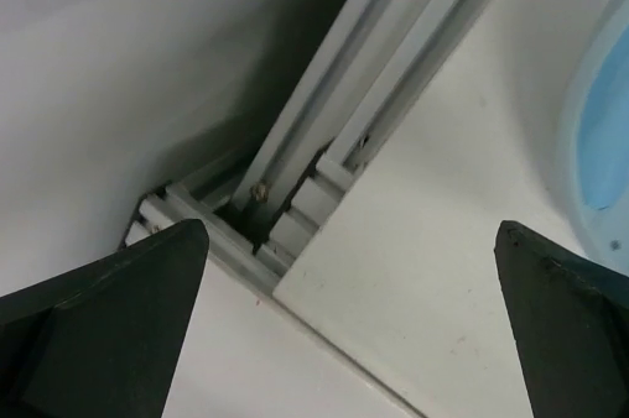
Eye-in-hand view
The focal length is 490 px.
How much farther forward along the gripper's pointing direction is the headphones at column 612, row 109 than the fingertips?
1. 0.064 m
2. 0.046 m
1.
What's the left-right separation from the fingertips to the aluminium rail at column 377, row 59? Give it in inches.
Right: 0.4 in.
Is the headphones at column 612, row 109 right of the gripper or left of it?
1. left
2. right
2.
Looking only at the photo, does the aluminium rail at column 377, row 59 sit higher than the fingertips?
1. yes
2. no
1.
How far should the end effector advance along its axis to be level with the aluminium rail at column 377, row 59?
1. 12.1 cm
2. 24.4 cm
1.
